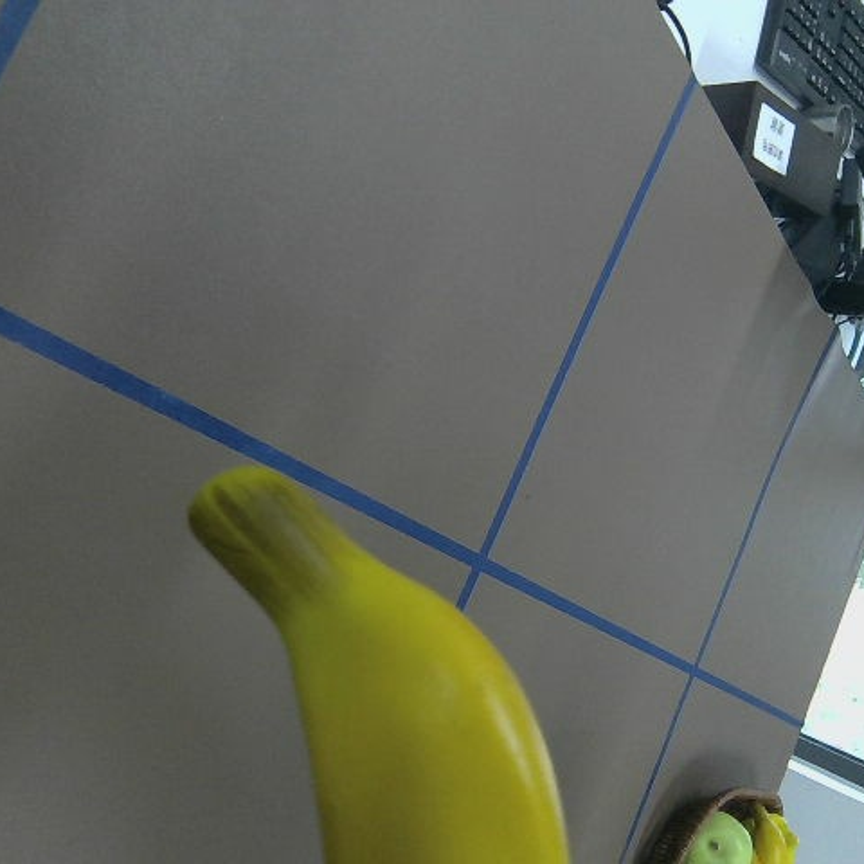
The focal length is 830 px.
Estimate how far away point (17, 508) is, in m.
0.351
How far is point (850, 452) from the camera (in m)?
1.033
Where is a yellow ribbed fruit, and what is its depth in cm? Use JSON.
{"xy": [425, 742], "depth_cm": 14.9}
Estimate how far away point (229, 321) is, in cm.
40.2
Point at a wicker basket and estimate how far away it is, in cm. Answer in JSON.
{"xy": [681, 828], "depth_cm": 86.6}
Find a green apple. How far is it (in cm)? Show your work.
Location: (722, 836)
Endpoints: (697, 837), (749, 837)
Size in pixels = 749 − 697 = 52 px
Real size ≈ 5.4 cm
Depth = focal length × real size / size in pixels = 830 × 5.4 / 52 = 86.2 cm
